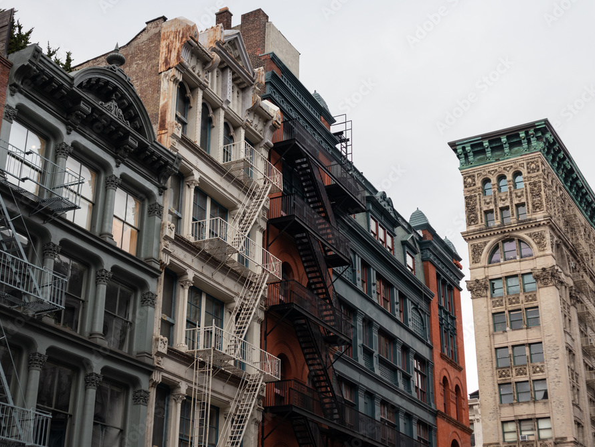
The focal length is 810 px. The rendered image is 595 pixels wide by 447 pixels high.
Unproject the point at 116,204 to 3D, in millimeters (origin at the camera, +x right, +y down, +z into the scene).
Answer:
(-5816, -601, 25971)

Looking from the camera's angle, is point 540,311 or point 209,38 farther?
point 540,311

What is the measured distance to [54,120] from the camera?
2365 cm

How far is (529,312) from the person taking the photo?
72038 millimetres

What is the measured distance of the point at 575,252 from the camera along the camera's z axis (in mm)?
77084

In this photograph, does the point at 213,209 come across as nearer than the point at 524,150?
Yes

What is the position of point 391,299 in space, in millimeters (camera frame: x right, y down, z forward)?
(5233, 4231, 45042)

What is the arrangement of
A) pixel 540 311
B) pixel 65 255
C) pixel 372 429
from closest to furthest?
1. pixel 65 255
2. pixel 372 429
3. pixel 540 311

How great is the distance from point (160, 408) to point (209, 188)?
28.5ft

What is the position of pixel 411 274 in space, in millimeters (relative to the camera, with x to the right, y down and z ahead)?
(6655, 2958, 47241)

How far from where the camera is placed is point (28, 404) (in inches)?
794

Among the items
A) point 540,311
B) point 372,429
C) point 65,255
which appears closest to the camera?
point 65,255

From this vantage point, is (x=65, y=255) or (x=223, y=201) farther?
(x=223, y=201)

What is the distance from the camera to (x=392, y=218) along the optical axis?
4695 centimetres

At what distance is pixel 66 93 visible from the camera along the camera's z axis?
23.8 metres

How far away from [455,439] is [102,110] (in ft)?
108

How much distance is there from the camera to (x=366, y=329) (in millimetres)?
41404

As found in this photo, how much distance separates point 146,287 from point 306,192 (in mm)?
13044

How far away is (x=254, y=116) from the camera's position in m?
34.4

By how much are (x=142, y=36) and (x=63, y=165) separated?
31.7 feet

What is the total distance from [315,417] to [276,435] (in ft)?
5.48

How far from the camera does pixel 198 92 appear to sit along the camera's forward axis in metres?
30.7

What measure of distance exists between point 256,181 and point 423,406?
1950cm
